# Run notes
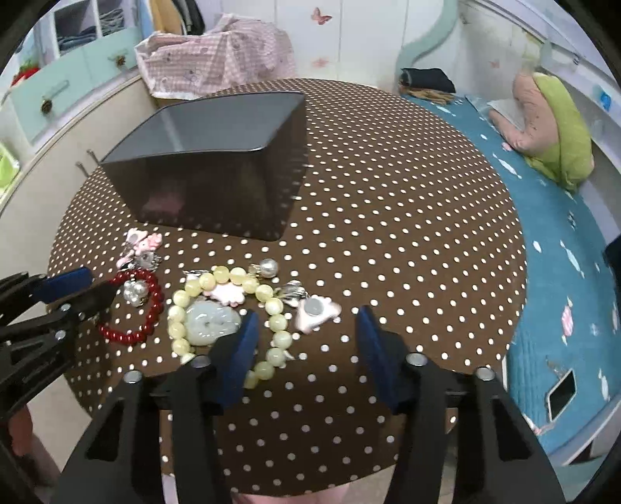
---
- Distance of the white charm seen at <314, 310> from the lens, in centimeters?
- Roughly 12.7 cm
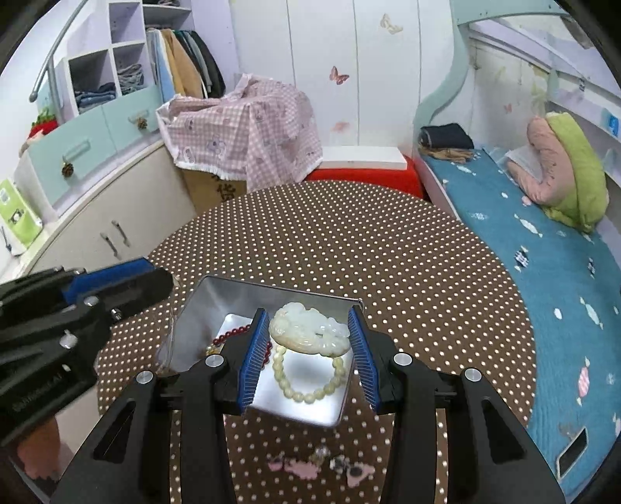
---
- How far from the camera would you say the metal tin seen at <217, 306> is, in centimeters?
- Roughly 23.0 cm
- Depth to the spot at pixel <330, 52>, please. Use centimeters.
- Roughly 105.9 cm
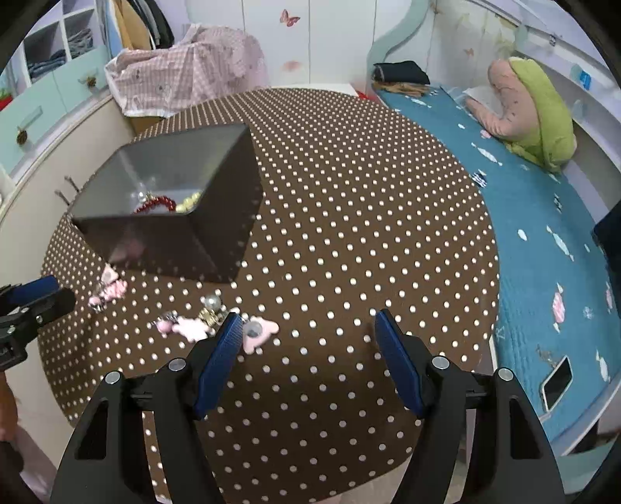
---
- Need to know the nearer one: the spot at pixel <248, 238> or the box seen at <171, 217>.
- The box seen at <171, 217>
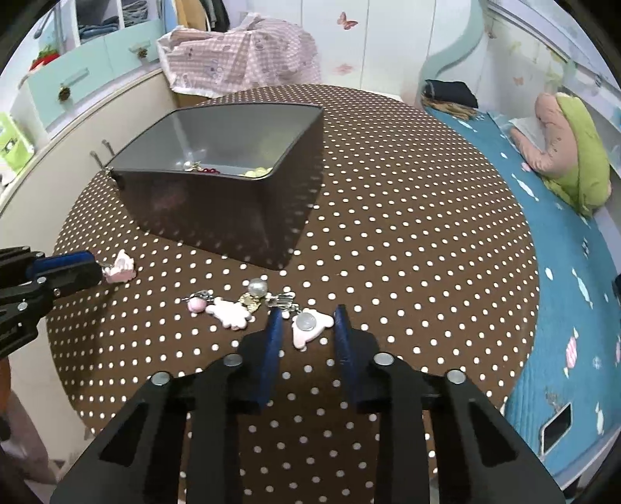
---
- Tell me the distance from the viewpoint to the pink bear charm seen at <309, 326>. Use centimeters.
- Roughly 12.2 cm
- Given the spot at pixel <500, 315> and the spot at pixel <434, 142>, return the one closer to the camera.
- The spot at pixel <500, 315>
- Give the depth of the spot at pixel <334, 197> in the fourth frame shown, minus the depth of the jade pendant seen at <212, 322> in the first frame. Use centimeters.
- 6.5 cm
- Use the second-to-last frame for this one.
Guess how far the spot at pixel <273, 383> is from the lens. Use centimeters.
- Roughly 12.0 cm
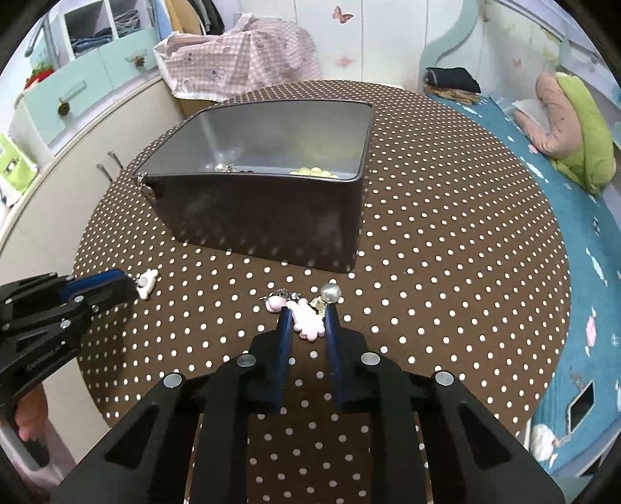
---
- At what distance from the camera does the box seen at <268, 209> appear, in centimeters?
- Roughly 11.2 cm
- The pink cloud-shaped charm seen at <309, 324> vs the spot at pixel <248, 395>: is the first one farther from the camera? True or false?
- True
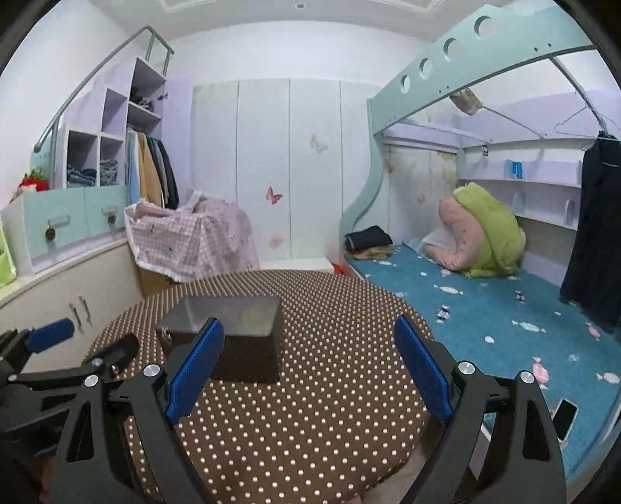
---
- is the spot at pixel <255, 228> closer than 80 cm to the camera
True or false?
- False
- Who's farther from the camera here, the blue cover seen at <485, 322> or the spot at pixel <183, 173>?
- The spot at pixel <183, 173>
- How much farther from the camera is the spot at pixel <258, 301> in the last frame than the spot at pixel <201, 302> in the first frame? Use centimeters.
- 17.6 cm
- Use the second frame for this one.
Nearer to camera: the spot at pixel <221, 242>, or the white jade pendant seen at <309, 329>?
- The white jade pendant seen at <309, 329>
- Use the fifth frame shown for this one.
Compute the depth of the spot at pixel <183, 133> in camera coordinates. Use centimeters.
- Roughly 15.5 cm
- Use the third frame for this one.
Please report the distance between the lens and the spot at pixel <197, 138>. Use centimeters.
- Roughly 16.0 cm
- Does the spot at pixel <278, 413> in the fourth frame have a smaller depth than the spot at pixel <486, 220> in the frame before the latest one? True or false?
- True
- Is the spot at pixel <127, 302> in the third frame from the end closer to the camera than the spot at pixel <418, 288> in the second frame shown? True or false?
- True
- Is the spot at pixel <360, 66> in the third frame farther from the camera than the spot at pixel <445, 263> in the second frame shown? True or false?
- True
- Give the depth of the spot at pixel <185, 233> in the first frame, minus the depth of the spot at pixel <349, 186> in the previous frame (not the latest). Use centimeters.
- 7.6 cm
